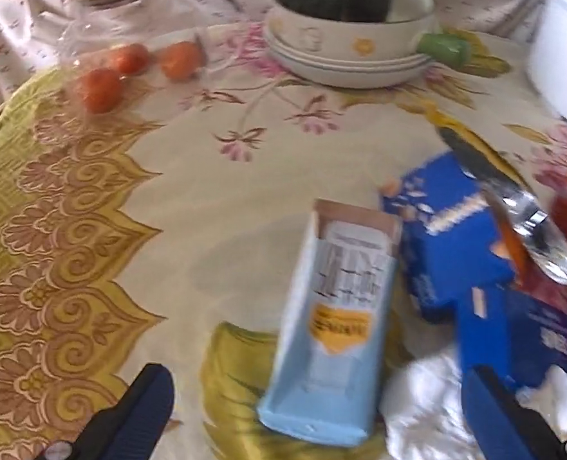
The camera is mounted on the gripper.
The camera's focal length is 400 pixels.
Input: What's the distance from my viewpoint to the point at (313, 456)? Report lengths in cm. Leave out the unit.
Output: 16.3
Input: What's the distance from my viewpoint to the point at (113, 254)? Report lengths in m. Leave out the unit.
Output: 0.232
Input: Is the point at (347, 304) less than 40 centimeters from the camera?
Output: Yes
